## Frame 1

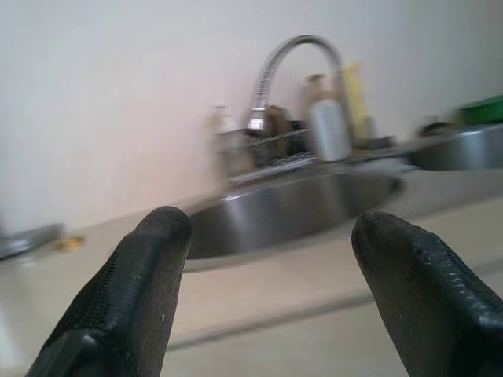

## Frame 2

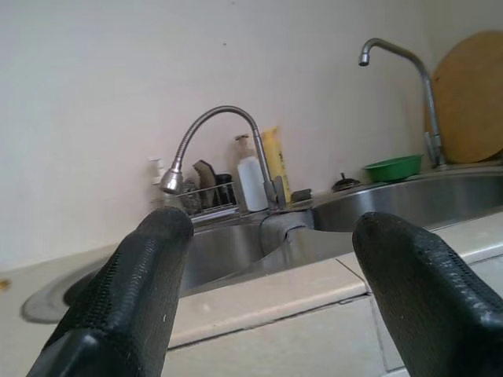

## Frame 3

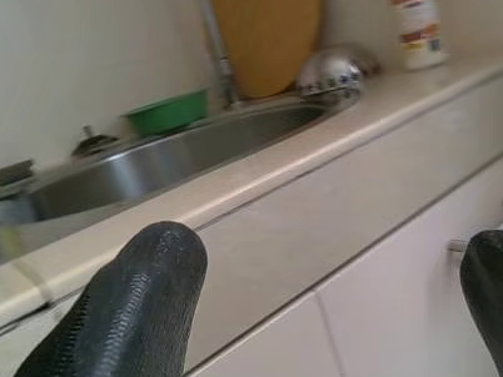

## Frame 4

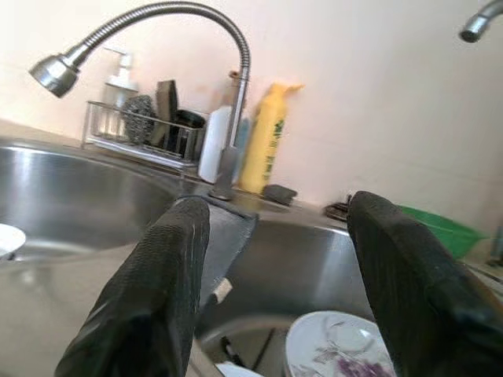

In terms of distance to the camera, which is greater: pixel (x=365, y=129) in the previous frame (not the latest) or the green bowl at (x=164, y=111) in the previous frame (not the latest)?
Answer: green bowl at (x=164, y=111) in the previous frame (not the latest)
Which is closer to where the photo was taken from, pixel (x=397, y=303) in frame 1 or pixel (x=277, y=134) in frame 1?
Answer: pixel (x=397, y=303) in frame 1
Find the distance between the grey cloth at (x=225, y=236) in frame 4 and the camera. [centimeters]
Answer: 38.6
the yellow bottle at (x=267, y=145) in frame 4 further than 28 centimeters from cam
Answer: yes
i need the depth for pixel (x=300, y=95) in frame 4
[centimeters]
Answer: 56.7
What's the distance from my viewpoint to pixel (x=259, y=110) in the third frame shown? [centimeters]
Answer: 75.8
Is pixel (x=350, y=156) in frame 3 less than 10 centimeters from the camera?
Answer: no
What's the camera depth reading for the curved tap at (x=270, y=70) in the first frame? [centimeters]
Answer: 54.1
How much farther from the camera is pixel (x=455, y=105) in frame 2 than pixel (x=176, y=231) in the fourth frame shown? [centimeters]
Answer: 71.5
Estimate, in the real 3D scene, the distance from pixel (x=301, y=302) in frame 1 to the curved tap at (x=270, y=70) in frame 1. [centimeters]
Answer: 45.2
